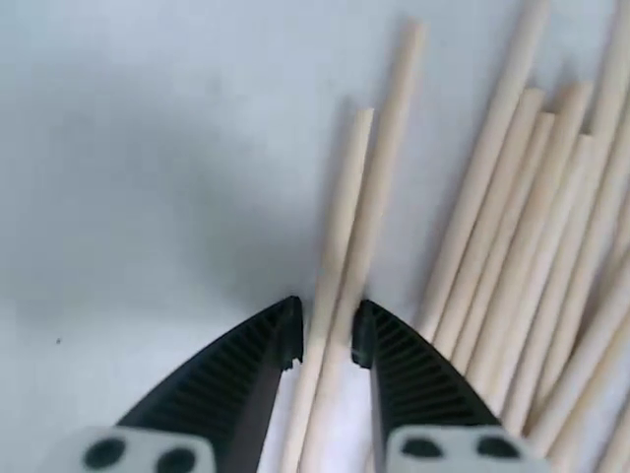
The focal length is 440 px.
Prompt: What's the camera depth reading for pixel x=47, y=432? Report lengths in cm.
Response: approximately 14.3 cm

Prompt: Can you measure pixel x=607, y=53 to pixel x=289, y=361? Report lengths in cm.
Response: approximately 12.6 cm

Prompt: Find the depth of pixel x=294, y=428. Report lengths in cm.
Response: approximately 15.2 cm

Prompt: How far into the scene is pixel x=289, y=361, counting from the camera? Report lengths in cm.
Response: approximately 12.4 cm

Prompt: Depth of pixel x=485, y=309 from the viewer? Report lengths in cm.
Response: approximately 14.6 cm

